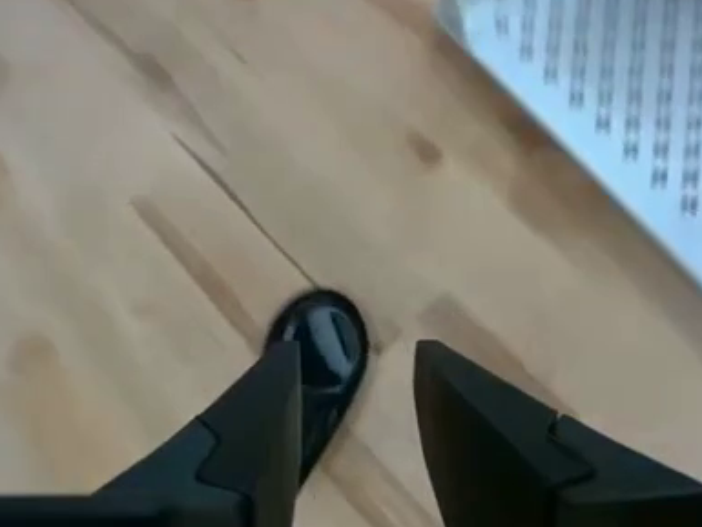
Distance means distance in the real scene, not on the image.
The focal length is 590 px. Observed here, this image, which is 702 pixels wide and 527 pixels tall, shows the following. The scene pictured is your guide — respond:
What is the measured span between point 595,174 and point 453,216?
61mm

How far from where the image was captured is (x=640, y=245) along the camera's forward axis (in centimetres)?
25.0

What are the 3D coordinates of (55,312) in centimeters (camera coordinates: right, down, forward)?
(-16.8, 2.8, 32.7)

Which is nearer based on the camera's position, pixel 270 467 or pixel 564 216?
pixel 270 467

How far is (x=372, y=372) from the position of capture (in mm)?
273

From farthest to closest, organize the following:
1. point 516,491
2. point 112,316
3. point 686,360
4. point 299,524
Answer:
point 112,316, point 299,524, point 686,360, point 516,491

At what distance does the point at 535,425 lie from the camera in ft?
0.241

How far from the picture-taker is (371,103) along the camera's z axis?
11.50 inches

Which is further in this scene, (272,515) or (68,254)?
(68,254)

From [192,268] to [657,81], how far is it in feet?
0.754

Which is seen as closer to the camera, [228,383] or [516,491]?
[516,491]

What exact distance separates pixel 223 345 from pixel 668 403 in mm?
197

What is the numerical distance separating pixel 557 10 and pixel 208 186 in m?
0.186

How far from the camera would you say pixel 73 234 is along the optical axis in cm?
33.1

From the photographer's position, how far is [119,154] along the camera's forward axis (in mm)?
330

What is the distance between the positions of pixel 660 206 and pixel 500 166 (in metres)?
0.066

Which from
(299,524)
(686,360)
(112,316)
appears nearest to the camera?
(686,360)

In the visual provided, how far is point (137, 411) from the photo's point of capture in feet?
0.996

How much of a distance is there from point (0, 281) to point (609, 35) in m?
0.346

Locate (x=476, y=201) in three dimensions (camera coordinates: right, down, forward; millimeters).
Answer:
(56, -28, 271)

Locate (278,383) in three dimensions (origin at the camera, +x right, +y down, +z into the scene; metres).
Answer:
(-0.011, 0.017, 0.085)

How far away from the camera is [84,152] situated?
0.337 meters

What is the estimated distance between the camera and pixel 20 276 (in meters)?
0.337
